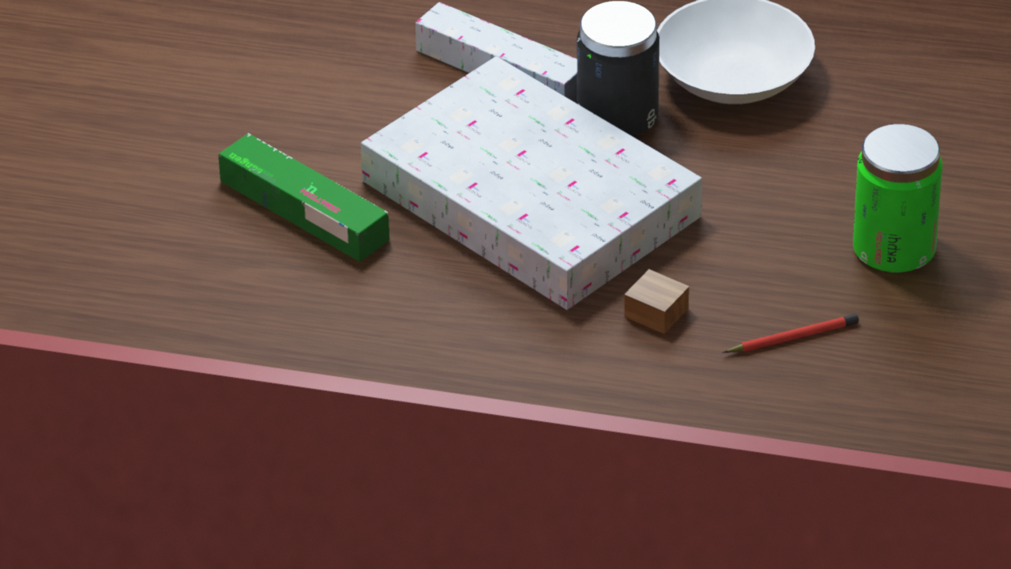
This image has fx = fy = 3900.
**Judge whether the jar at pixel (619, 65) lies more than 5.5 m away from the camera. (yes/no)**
No

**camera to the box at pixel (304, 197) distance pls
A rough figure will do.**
3.8 m

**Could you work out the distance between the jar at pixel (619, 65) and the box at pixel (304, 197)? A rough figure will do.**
0.3 m

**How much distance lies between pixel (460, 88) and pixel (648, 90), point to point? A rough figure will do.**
0.2 m

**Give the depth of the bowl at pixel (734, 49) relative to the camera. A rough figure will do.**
4.1 m

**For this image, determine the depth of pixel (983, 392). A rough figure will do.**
3.7 m

